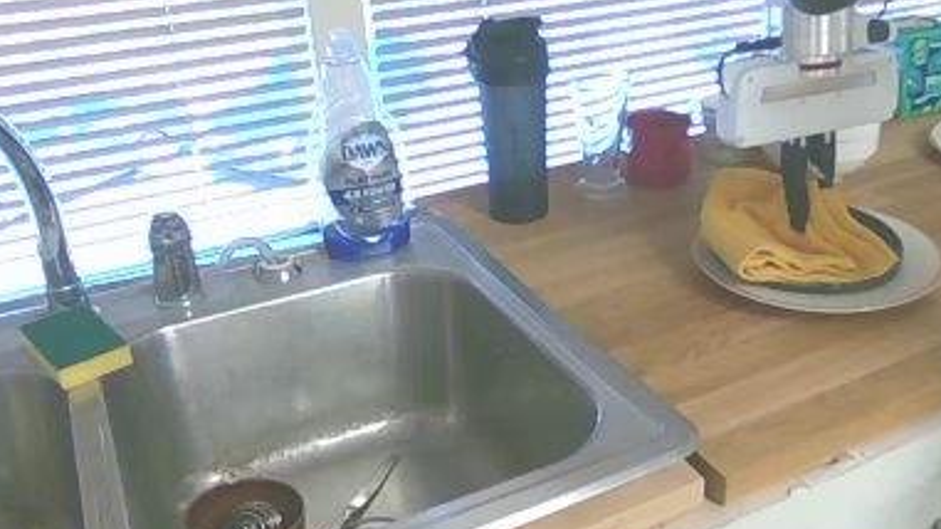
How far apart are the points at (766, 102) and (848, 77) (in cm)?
9.9
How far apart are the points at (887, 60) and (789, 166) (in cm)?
14.0
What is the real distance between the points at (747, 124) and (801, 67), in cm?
7.6
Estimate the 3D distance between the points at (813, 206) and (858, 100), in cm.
11.3
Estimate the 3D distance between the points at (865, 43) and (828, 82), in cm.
4.9
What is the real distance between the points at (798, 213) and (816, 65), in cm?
15.5
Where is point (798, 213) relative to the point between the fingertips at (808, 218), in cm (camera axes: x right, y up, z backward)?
-1.2, 0.5, 0.6
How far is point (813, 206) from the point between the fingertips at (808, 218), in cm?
1.5
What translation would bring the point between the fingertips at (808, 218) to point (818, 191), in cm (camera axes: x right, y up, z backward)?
0.6, 2.7, 1.8
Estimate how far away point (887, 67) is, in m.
0.96
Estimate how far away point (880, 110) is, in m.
0.98
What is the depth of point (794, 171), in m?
0.97
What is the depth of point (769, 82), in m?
0.91
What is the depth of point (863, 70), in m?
0.96
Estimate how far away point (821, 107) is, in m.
0.94
